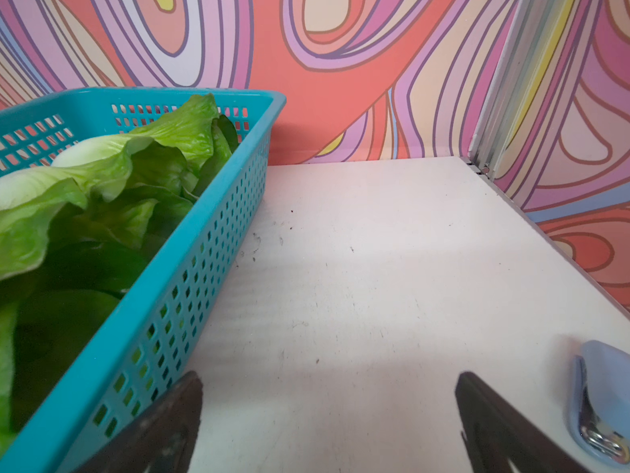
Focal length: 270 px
### If you want to line up with the teal basket seen at <94, 411>, is it a left or a right move?
Left.

